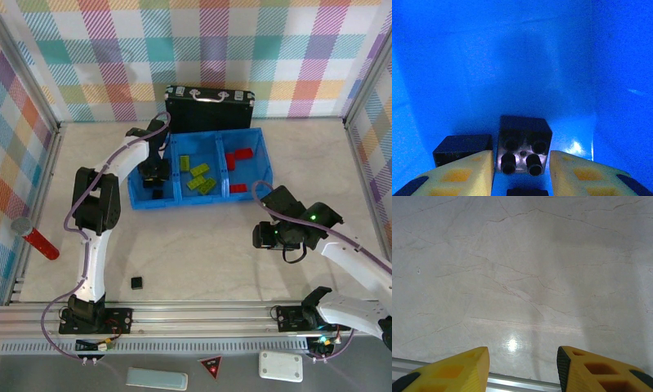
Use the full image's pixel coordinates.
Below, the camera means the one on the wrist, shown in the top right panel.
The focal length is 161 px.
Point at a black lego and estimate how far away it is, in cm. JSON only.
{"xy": [523, 143], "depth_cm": 9.6}
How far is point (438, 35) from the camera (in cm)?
9.6
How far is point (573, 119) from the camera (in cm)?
11.1
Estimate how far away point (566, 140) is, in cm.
11.5
